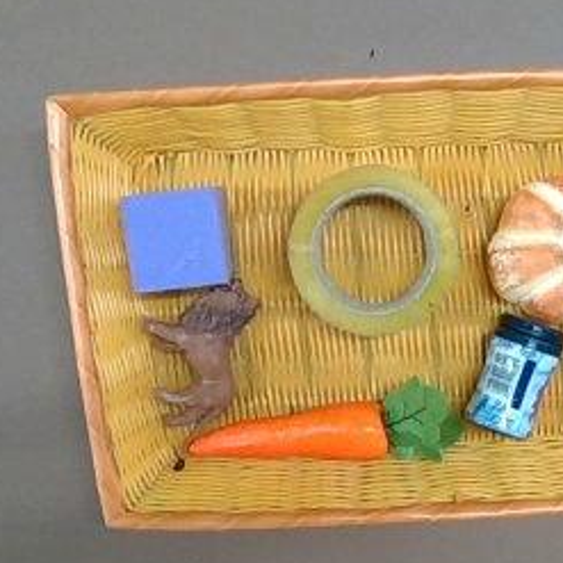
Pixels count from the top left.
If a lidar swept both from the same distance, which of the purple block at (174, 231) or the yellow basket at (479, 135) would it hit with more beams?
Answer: The yellow basket
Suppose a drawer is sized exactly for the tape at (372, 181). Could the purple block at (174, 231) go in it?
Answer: Yes
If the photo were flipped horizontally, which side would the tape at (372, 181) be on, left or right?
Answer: Left
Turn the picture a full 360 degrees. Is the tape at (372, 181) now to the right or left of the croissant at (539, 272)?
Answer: Left
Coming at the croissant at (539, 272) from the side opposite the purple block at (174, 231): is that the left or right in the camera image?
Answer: Right
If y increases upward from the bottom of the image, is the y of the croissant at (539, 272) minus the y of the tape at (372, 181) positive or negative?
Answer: Negative
